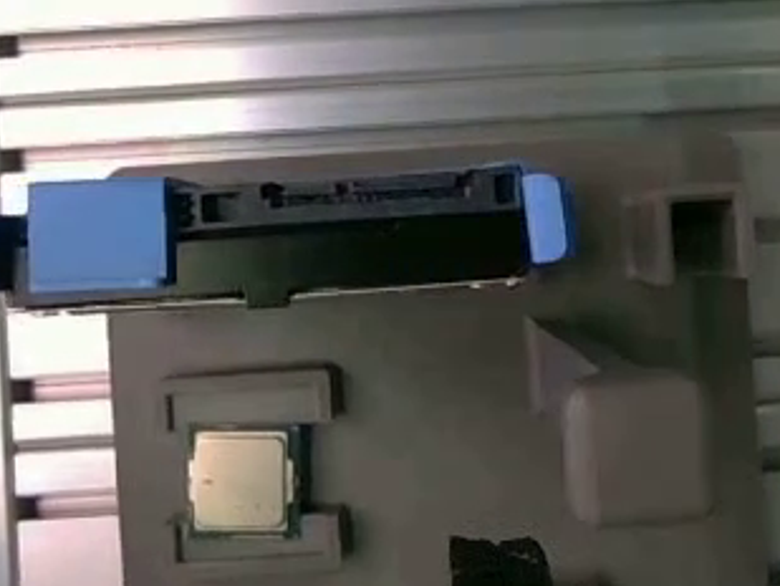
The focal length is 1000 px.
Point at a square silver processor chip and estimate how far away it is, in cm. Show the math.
Position in the image: (241, 468)
Edge pixels: (190, 482), (296, 482)
Span in the image = 296 - 190 = 106 px
Actual span ~ 3.4 cm
Distance from the camera = focal length * actual span / span in the image = 1000 * 3.4 / 106 = 32.1 cm
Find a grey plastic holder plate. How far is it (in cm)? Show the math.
Position in the image: (430, 448)
Edge pixels: (118, 450), (749, 372)
Span in the image = sqrt((749 - 118)**2 + (450 - 372)**2) = 636 px
Actual span ~ 21.5 cm
Distance from the camera = focal length * actual span / span in the image = 1000 * 21.5 / 636 = 33.8 cm
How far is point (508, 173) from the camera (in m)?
0.19
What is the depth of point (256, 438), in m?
0.32
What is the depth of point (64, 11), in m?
0.34
